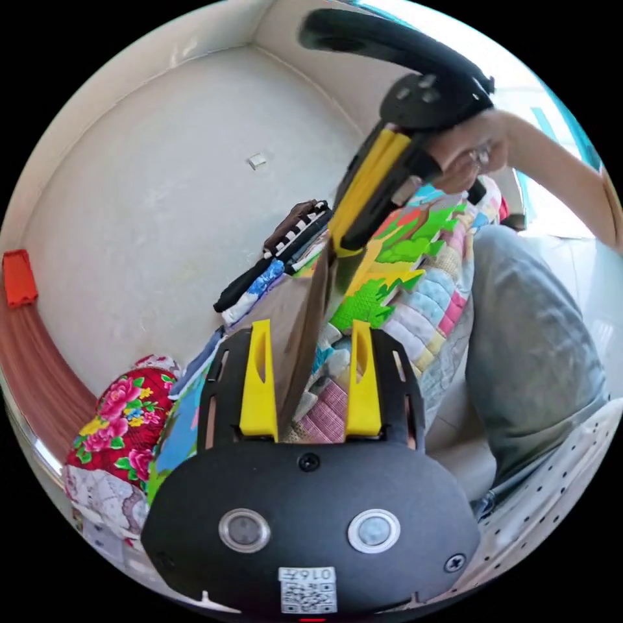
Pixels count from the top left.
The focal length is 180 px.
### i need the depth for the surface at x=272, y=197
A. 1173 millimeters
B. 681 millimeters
A

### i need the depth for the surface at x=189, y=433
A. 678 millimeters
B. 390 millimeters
B

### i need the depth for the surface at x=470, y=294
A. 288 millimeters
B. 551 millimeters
A

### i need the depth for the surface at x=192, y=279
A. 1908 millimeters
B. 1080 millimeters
B

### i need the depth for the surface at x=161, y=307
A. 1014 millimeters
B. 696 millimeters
A

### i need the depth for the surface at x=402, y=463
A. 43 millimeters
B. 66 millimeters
A

